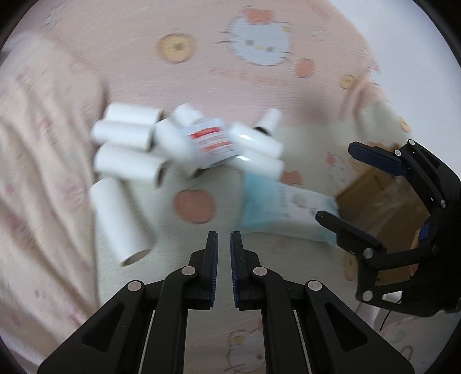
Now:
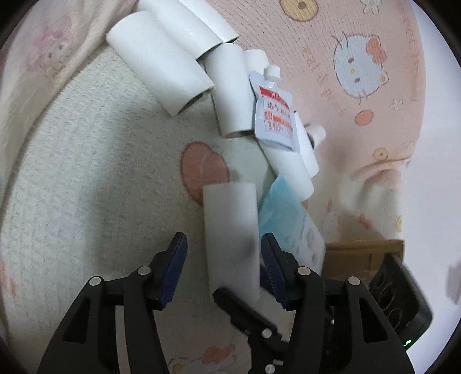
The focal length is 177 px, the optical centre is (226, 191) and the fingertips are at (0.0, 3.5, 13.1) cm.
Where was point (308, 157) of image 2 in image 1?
[265, 144]
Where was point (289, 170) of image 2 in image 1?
[251, 166]
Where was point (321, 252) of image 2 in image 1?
[323, 204]
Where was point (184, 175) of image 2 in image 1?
[181, 214]
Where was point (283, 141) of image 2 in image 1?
[227, 155]
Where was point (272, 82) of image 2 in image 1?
[198, 123]
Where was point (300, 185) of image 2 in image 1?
[267, 169]
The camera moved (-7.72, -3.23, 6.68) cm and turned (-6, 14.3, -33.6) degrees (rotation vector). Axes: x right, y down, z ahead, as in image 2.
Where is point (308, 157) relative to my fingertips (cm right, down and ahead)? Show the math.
Same point in image 1: (265, 144)
Lens distortion: too large to triangulate
Depth ≈ 22.9 cm
Right of the camera ≈ 11.6 cm
Down from the camera ≈ -4.8 cm
Offset = (right, down, depth) - fingertips = (11.6, -4.8, 22.9) - (0.0, 3.5, 13.1) = (11.6, -8.3, 9.8) cm
Would the fingertips close on that exact spot? no
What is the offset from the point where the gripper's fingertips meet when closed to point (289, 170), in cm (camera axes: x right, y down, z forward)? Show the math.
Same point in image 1: (251, 166)
Lens distortion: small
With the camera's turn undone = (251, 166) rotated by (6, -14.3, 33.6) degrees = (224, 154)
Parallax in x = 224 - 289 = -65 px
Pixels from centre = 224 - 226 = -2 px
Depth = (focal length · move right - pixels from centre · move ahead) / parallax = (177 · (-7.72) - (-2) · 6.68) / (-65) = (-1366.44 - (-13.36)) / (-65) = -1353.08 / (-65) = 20.8 cm
Right of the camera ≈ 7.8 cm
Down from the camera ≈ -2.6 cm
Offset = (right, down, depth) - fingertips = (7.8, -2.6, 20.8) - (0.0, 3.5, 13.1) = (7.8, -6.1, 7.7) cm
Would the fingertips close on that exact spot? no
